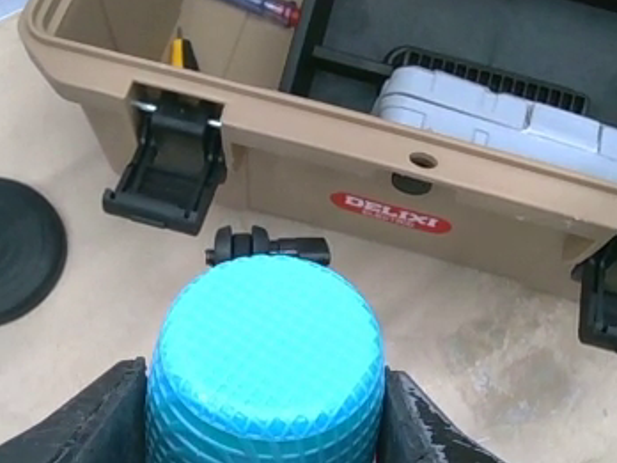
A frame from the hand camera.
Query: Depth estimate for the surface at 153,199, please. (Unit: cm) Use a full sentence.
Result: The range from the camera to the surface at 153,199 is 39.3 cm.
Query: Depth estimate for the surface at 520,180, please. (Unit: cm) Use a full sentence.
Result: The range from the camera to the surface at 520,180 is 38.3 cm.
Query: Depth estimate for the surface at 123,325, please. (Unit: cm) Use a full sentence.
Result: The range from the camera to the surface at 123,325 is 51.8 cm.
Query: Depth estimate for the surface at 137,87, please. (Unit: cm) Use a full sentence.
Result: The range from the camera to the surface at 137,87 is 39.7 cm.
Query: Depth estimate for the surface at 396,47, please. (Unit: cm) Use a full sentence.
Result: The range from the camera to the surface at 396,47 is 55.4 cm.
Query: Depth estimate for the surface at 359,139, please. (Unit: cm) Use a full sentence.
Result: The range from the camera to the surface at 359,139 is 38.6 cm.
